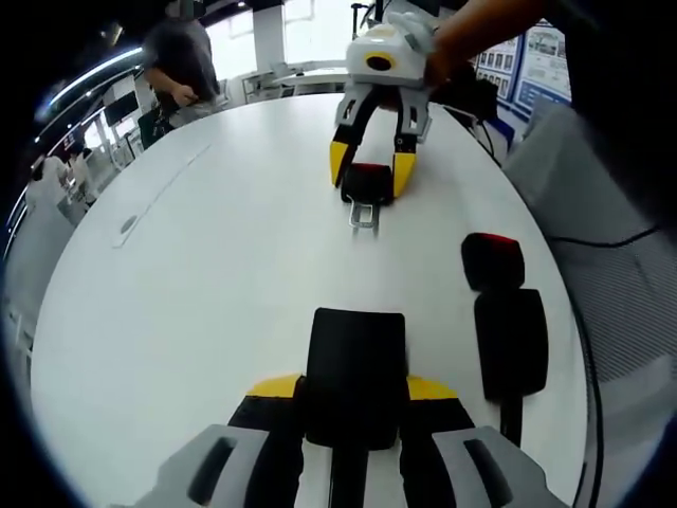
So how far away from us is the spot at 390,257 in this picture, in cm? 17.5 cm.
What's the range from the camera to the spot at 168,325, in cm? 13.8 cm.
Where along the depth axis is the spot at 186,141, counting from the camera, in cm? 42.7 cm.
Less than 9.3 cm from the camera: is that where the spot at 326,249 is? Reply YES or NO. NO.
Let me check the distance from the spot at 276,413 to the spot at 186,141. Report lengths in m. 0.694 m.
